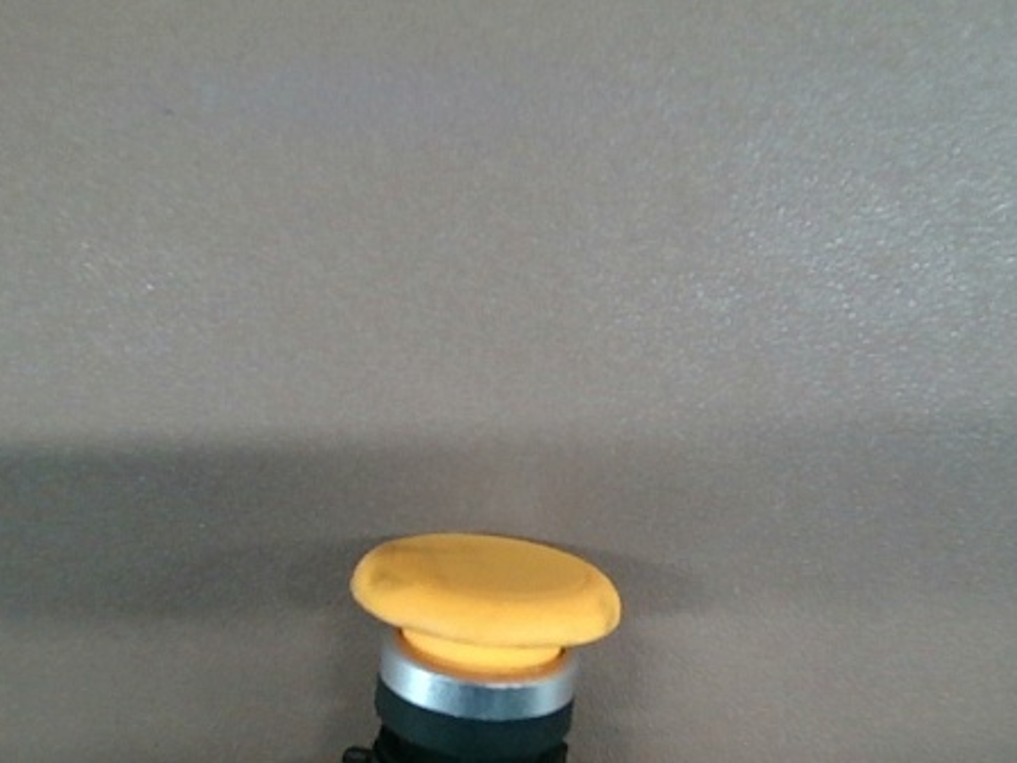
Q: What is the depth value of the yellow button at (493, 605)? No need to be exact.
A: 5in, roughly.
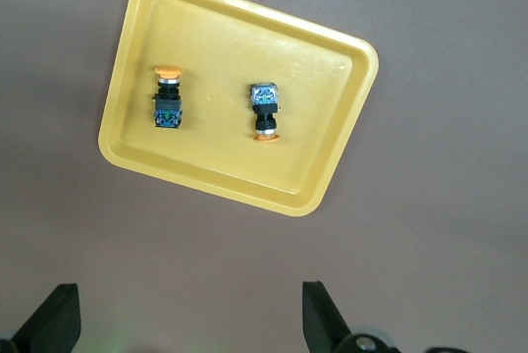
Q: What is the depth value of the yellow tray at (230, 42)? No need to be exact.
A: 20in, roughly.
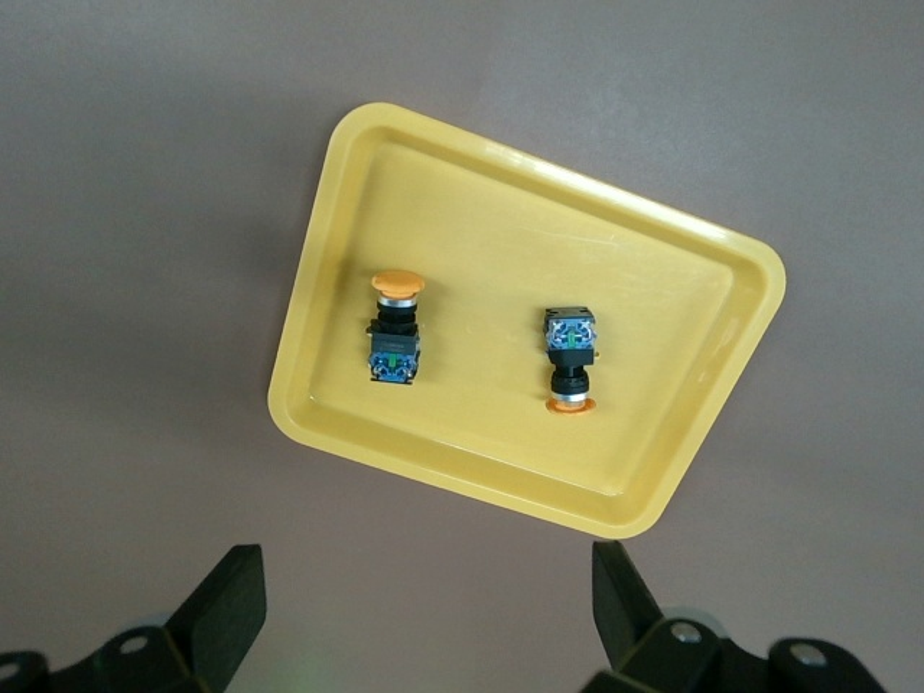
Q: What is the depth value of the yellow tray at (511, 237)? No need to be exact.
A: 16in, roughly.
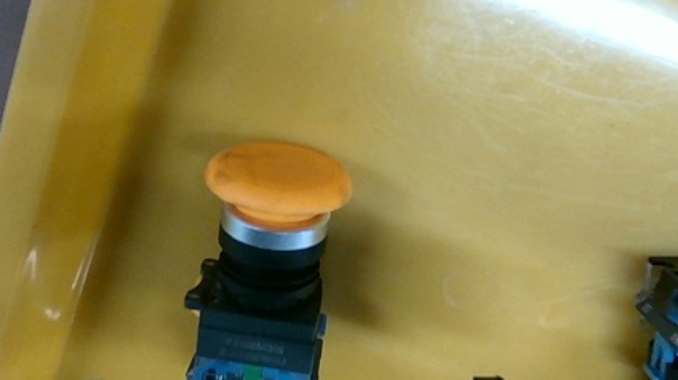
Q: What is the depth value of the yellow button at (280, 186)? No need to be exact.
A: 6in, roughly.
